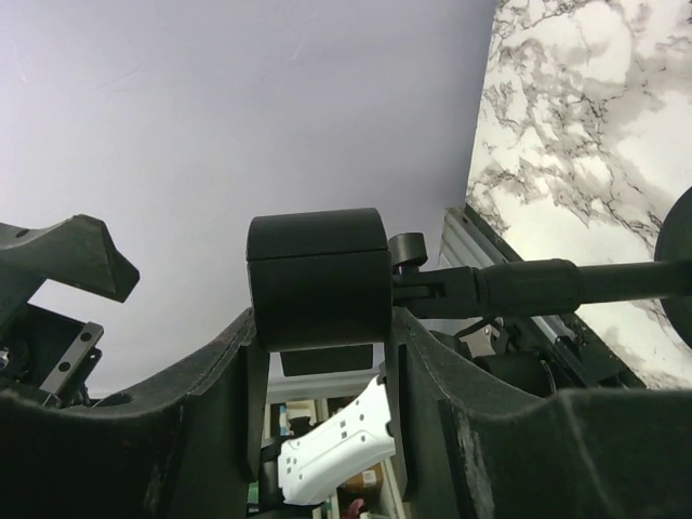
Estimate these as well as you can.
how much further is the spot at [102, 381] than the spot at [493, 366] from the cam About 33.9 cm.
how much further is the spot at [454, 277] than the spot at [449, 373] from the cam Just about 9.0 cm.
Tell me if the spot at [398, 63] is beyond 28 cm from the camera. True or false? True
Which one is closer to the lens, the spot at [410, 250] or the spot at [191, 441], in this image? The spot at [191, 441] is closer.
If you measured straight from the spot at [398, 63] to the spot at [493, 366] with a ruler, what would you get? Roughly 35.6 cm.
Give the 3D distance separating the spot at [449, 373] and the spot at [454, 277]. Straight line: 9.4 cm.
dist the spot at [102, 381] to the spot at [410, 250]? About 72.1 cm apart.
